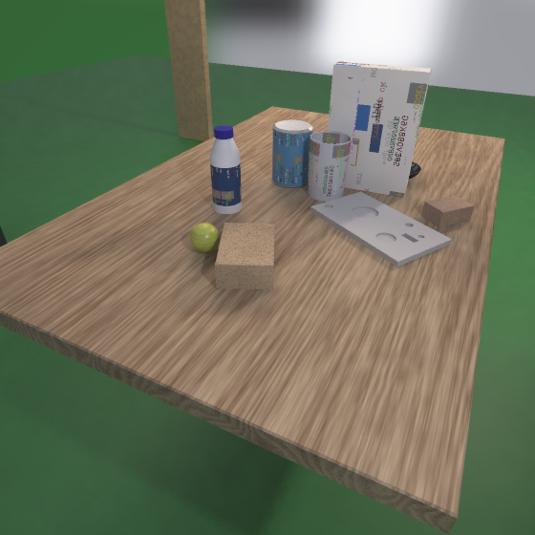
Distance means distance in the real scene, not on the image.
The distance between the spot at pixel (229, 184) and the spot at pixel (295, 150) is 155 mm.
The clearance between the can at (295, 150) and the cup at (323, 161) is 12 mm.
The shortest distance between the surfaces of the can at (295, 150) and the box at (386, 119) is 26 mm.
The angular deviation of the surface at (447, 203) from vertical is 90°.
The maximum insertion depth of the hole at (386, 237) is 3 mm.
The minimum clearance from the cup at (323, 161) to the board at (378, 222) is 8 mm.
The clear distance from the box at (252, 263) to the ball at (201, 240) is 6 mm.
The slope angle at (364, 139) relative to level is 90°.
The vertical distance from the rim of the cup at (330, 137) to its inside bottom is 104 mm.
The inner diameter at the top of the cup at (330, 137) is 68 mm.
